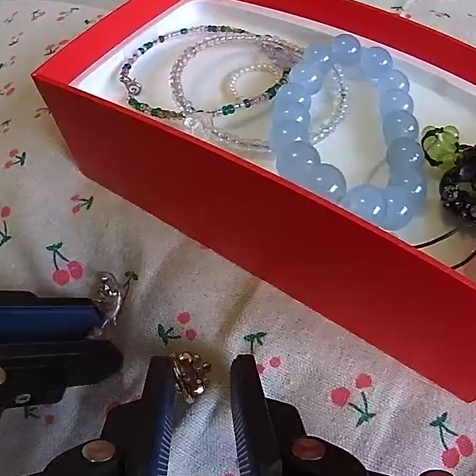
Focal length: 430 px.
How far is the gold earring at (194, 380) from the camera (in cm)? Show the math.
True size ≈ 1.5 cm
Edge pixels: (188, 352), (198, 397)
Apparent size = √((198 - 188)² + (397 - 352)²) = 46 px
Distance from the camera = focal length · true size / apparent size = 430 · 1.5 / 46 = 14.0 cm
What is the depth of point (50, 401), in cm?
11.9
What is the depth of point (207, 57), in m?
0.15
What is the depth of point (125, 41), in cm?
15.3
